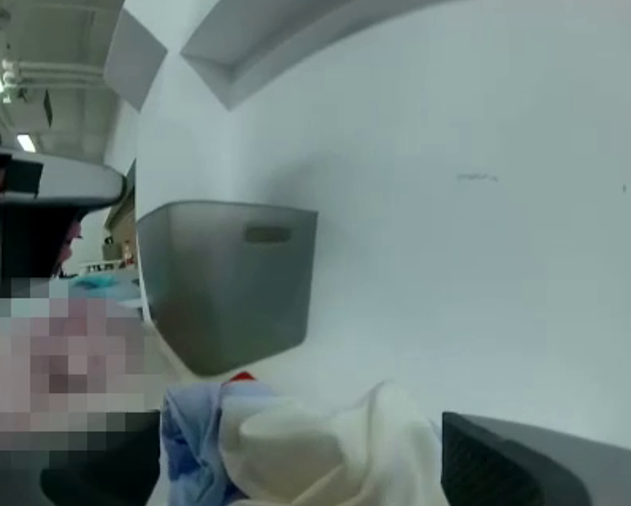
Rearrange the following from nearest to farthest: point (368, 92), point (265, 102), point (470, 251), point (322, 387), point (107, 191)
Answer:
point (107, 191) → point (470, 251) → point (368, 92) → point (322, 387) → point (265, 102)

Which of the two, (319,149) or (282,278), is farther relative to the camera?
(319,149)

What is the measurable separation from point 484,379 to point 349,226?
28.0 cm

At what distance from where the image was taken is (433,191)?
0.292 m

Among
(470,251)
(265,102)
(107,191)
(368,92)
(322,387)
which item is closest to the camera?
(107,191)

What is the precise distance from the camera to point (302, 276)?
383 millimetres

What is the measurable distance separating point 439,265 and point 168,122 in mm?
642

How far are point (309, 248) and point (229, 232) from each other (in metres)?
0.145

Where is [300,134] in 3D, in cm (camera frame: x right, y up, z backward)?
(-2.5, 22.5, -44.2)

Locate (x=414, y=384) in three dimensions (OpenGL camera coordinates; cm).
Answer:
(14.4, -17.8, -29.1)

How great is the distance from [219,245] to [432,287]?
270 mm

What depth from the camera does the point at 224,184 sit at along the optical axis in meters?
0.620

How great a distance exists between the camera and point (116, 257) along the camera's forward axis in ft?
8.482

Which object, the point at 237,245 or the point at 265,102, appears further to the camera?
the point at 265,102

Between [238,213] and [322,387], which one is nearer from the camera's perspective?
[238,213]

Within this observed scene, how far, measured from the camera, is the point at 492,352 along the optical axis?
0.769 ft

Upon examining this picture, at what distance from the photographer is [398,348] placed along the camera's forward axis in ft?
1.030

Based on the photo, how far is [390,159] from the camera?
33.0 cm

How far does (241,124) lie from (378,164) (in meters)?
0.408

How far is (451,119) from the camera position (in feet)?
0.896

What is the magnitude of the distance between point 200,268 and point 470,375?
1.176ft

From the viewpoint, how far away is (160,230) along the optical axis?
0.898 feet

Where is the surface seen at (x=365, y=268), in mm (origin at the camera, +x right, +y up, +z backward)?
(75, -22, -356)
